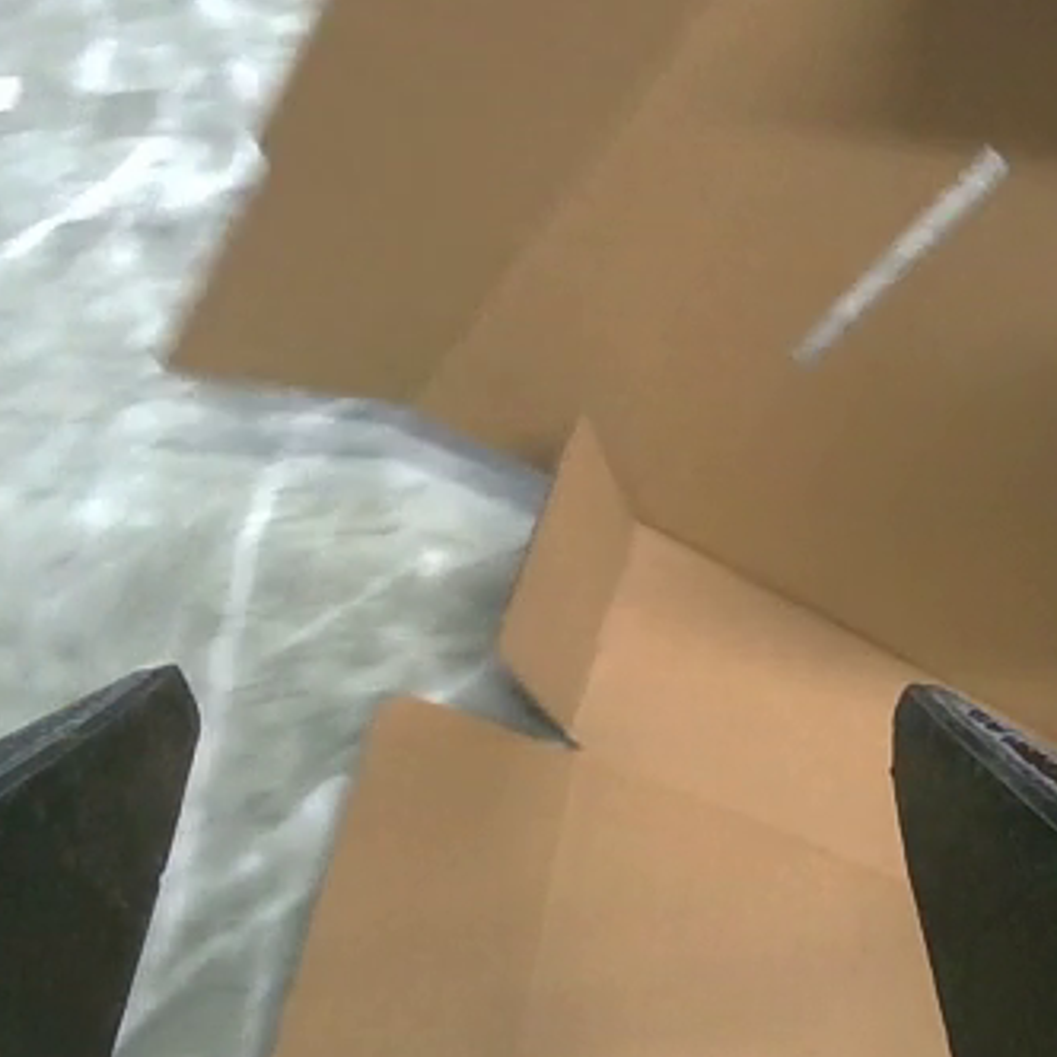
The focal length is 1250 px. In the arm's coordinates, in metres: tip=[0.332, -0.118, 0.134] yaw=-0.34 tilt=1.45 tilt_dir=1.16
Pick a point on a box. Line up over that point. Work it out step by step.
Box: pixel (988, 240)
Spot straight below the gripper: (235, 928)
Error right in the picture ~ 0.097 m
Error up in the picture ~ 0.127 m
Picture right, in the arm's axes = (cos(yaw), sin(yaw)) = (cos(-0.34), sin(-0.34)) = (0.943, -0.333)
Picture up, in the arm's axes = (-sin(yaw), cos(yaw)) = (0.333, 0.943)
Move = error right * picture right + error up * picture up = 0.097 * (0.943, -0.333) + 0.127 * (0.333, 0.943) = (0.134, 0.087) m
New position = tip + move = (0.332, -0.118) + (0.134, 0.087) = (0.466, -0.031) m
Length of the move = sqrt(0.134**2 + 0.087**2) = 0.160 m
Lined up already (within 0.02 m)? 0.160 >= 0.02, so no
